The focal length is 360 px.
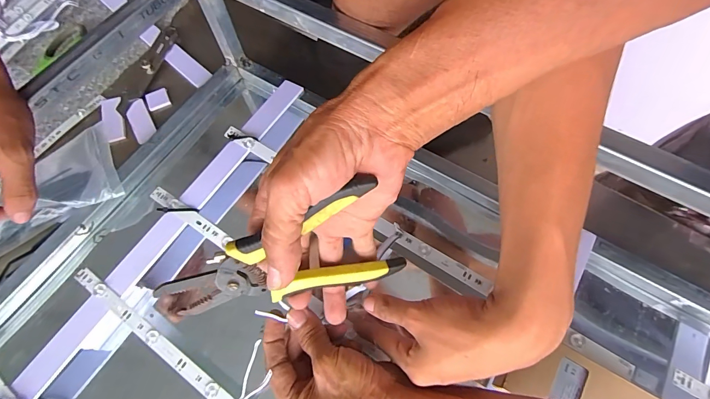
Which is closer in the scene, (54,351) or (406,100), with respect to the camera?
(406,100)

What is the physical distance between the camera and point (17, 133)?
0.264 meters

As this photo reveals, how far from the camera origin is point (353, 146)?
0.654ft

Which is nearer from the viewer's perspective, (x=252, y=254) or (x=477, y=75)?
(x=477, y=75)

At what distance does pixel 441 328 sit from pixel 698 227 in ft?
1.159

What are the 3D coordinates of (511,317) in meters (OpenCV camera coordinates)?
(0.090, 0.068, 0.208)

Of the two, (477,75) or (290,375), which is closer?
(477,75)

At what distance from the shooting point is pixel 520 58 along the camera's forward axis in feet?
0.597

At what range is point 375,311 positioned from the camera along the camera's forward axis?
288mm

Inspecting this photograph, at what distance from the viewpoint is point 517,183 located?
225 millimetres

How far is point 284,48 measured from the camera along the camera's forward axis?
1.813ft

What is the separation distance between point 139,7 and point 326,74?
230 mm

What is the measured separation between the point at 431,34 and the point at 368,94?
1.79 inches

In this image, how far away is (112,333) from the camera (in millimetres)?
363

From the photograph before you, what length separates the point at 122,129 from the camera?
46.6 centimetres

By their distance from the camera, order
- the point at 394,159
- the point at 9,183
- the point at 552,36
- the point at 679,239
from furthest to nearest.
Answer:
the point at 679,239, the point at 9,183, the point at 394,159, the point at 552,36

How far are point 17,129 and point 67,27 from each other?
38.3cm

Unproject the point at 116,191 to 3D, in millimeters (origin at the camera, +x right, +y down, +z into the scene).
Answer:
(-268, -9, 402)

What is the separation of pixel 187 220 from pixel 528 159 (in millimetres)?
334

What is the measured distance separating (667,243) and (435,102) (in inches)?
15.28

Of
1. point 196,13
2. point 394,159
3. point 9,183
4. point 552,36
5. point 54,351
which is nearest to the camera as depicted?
point 552,36

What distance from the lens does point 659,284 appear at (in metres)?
0.340

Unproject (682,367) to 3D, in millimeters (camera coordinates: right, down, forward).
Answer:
(308, 158, 342)
